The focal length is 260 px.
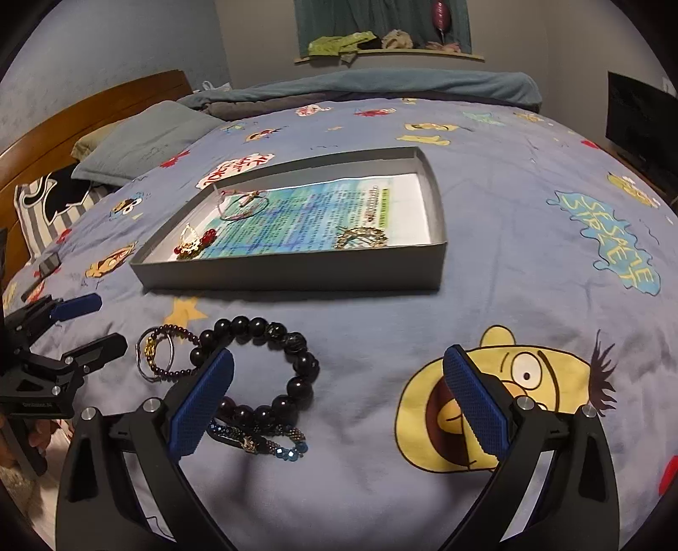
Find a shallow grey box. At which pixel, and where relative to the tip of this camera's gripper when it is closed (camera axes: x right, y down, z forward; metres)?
(297, 276), offset (-0.026, -0.038, 0.038)

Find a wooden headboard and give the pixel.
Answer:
(85, 115)

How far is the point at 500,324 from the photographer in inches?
5.05

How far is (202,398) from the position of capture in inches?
3.08

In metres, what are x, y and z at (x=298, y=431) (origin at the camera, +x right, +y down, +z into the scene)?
(-0.022, 0.090, 0.133)

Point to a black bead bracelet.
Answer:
(248, 326)

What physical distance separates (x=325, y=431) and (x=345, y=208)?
0.650 feet

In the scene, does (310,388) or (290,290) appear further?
(290,290)

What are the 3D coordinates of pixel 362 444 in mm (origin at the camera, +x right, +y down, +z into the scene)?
(15, 90, 120)

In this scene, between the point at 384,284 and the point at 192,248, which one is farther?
the point at 192,248

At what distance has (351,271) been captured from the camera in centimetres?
15.6

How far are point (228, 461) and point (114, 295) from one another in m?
0.24

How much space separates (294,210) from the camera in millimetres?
274

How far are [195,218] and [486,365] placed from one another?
0.36m

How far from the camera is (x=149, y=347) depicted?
17.8 centimetres

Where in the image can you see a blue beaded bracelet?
(263, 441)

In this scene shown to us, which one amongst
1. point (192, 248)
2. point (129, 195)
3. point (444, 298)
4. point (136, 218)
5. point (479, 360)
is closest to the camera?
point (479, 360)

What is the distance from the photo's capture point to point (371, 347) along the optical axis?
14.2 centimetres

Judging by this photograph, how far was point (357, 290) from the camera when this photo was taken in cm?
16.7

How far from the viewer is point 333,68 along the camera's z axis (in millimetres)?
1682

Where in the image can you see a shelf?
(390, 51)

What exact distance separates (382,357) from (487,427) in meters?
0.08
